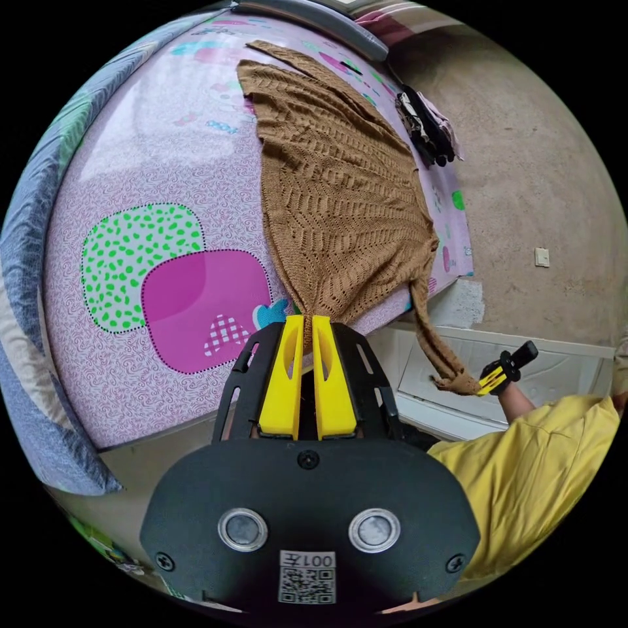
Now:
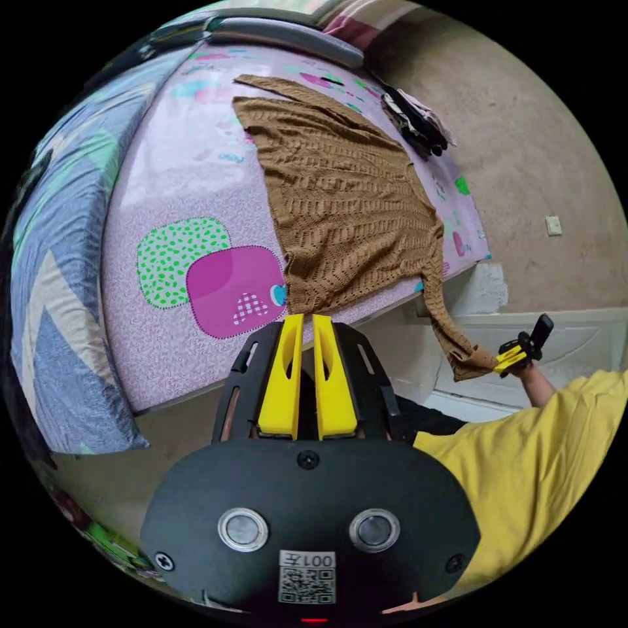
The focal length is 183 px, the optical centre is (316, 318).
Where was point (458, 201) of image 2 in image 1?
[451, 215]
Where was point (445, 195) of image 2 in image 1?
[441, 207]
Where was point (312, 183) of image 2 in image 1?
[317, 173]
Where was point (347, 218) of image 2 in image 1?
[350, 224]
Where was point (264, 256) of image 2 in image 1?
[248, 265]
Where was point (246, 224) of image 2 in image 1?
[227, 218]
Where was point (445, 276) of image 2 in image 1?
[432, 292]
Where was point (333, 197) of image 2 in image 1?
[338, 195]
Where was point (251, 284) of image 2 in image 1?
[229, 303]
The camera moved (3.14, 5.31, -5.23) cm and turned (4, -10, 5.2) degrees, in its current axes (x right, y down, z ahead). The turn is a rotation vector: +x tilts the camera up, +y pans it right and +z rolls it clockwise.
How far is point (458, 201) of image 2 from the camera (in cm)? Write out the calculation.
Same point in image 1: (451, 215)
Lens distortion: too large to triangulate
Estimated depth: about 76.2 cm
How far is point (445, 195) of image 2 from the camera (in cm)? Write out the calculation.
Same point in image 1: (441, 207)
Lens distortion: too large to triangulate
Estimated depth: about 67.0 cm
